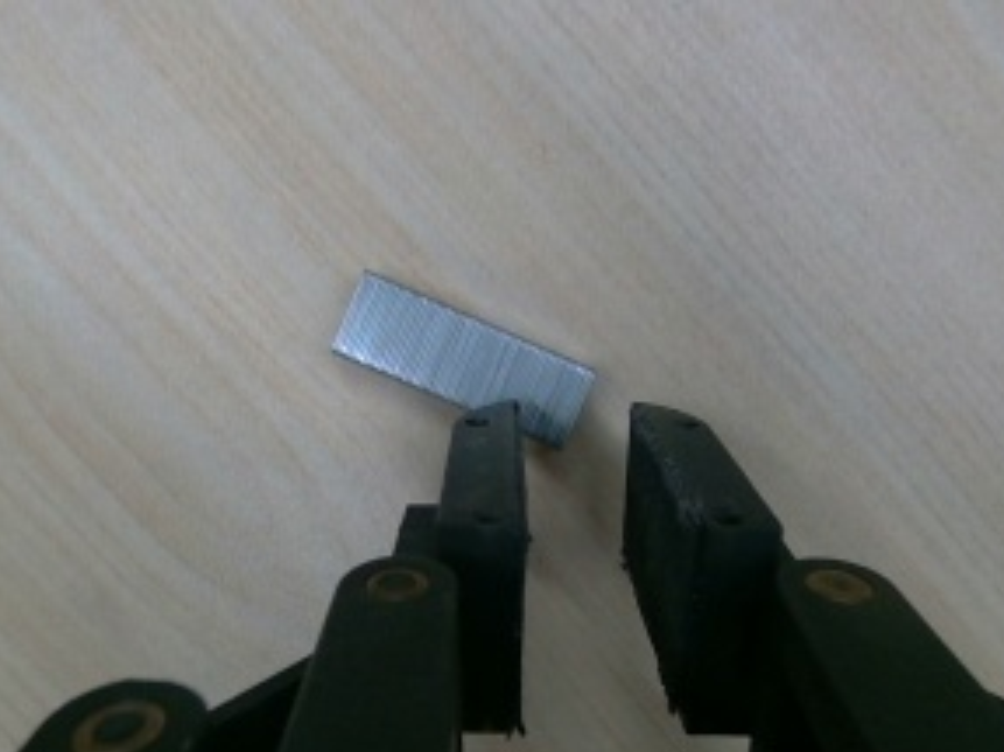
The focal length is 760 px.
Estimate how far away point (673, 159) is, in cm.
11.2
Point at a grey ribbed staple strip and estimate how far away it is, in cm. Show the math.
Position in the image: (414, 341)
Edges: (347, 310), (579, 409)
Size in pixels = sqrt((579 - 347)^2 + (409 - 310)^2) = 252 px
Actual size: about 3.6 cm
Depth = focal length * actual size / size in pixels = 760 * 3.6 / 252 = 10.9 cm
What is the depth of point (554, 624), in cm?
12.0
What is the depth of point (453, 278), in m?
0.11
